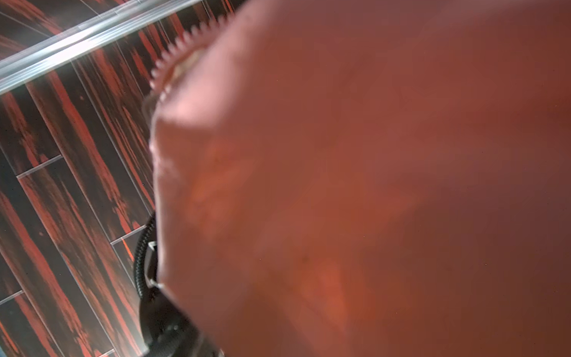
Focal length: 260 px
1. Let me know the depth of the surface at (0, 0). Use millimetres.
386 mm
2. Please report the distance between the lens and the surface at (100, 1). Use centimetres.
49.3 cm
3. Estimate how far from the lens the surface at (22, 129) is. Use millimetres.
564 mm
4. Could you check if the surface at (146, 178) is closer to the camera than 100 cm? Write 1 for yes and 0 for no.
1
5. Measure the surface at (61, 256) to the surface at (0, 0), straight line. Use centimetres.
50.4 cm
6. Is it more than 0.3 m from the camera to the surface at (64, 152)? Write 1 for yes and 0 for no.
1
